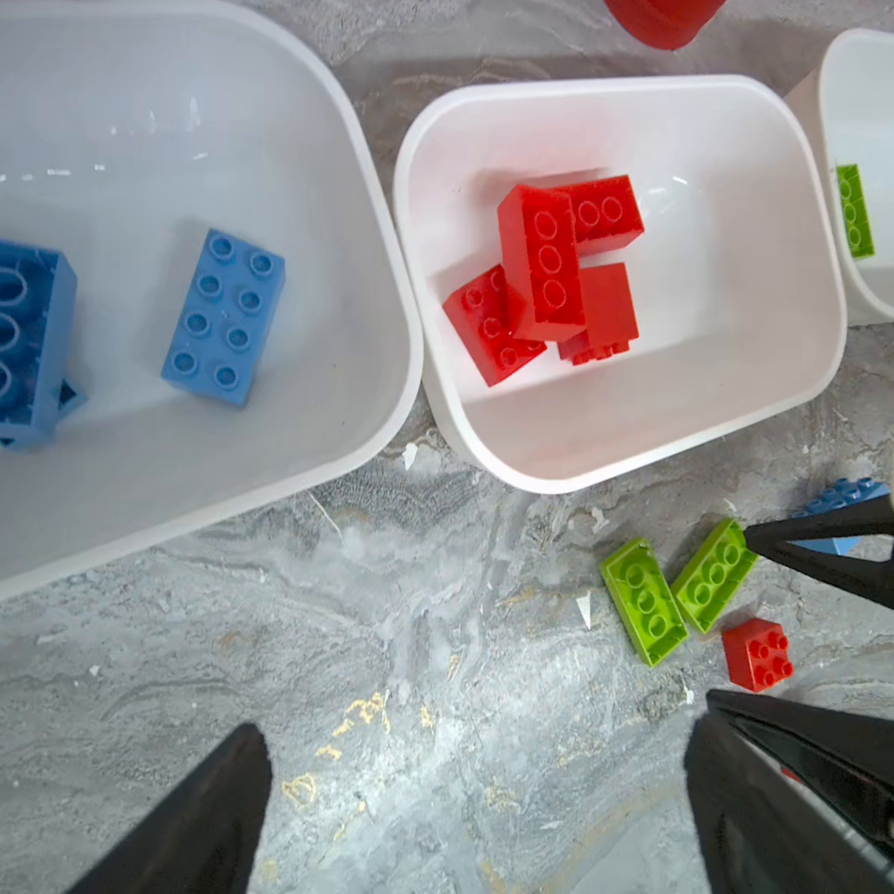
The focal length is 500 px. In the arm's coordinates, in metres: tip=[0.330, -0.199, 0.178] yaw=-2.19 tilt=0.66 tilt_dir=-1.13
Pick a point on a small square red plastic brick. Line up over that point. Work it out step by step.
Small square red plastic brick: at (538, 255)
Spot straight below the gripper: (363, 599)
Gap right in the image: about 0.069 m
Gap up in the image: about 0.150 m
Image right, in the arm's axes = (cos(yaw), sin(yaw)) = (cos(-2.19), sin(-2.19)) = (-0.580, -0.814)
Image up, in the arm's axes = (-sin(yaw), cos(yaw)) = (0.814, -0.580)
Move = gap right * image right + gap up * image up = 0.069 * (-0.580, -0.814) + 0.150 * (0.814, -0.580) = (0.082, -0.143) m
New position = tip + move = (0.330, -0.199) + (0.082, -0.143) = (0.412, -0.342) m
Distance to move = sqrt(0.082^2 + (-0.143)^2) = 0.165 m
Already lined up (within 0.02 m)? 0.165 >= 0.02, so no
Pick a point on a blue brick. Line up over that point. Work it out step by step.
Blue brick: at (235, 290)
Spot straight below the gripper: (363, 599)
Gap right in the image: about -0.059 m
Gap up in the image: about 0.127 m
Image right, in the arm's axes = (cos(yaw), sin(yaw)) = (cos(-2.19), sin(-2.19)) = (-0.580, -0.814)
Image up, in the arm's axes = (-sin(yaw), cos(yaw)) = (0.814, -0.580)
Move = gap right * image right + gap up * image up = -0.059 * (-0.580, -0.814) + 0.127 * (0.814, -0.580) = (0.138, -0.026) m
New position = tip + move = (0.330, -0.199) + (0.138, -0.026) = (0.468, -0.225) m
Distance to move = sqrt(0.138^2 + (-0.026)^2) = 0.140 m
Already lined up (within 0.02 m)? 0.140 >= 0.02, so no
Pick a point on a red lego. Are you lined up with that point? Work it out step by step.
Red lego: at (473, 305)
Spot straight below the gripper: (363, 599)
Gap right in the image: about 0.046 m
Gap up in the image: about 0.134 m
Image right, in the arm's axes = (cos(yaw), sin(yaw)) = (cos(-2.19), sin(-2.19)) = (-0.580, -0.814)
Image up, in the arm's axes = (-sin(yaw), cos(yaw)) = (0.814, -0.580)
Move = gap right * image right + gap up * image up = 0.046 * (-0.580, -0.814) + 0.134 * (0.814, -0.580) = (0.082, -0.115) m
New position = tip + move = (0.330, -0.199) + (0.082, -0.115) = (0.412, -0.314) m
Distance to move = sqrt(0.082^2 + (-0.115)^2) = 0.141 m
Lined up (within 0.02 m)? 0.141 >= 0.02, so no
